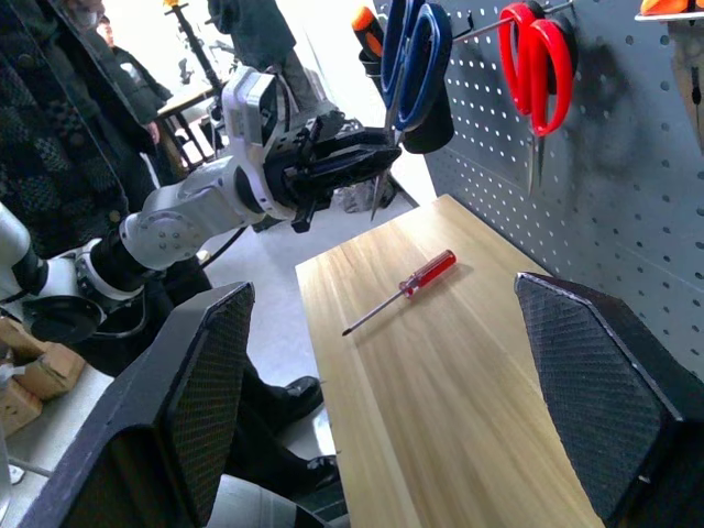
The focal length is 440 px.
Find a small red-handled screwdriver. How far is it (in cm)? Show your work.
Position in the image: (403, 289)
Edge pixels: (345, 335), (453, 254)
Size in the image = √((453 - 345)² + (335 - 254)²) = 135 px
Physical size ≈ 17.5 cm
Depth = focal length × physical size / size in the image = 440 × 17.5 / 135 = 57.0 cm
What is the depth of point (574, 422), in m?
0.079
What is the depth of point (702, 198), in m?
0.249
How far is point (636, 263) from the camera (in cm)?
33.5
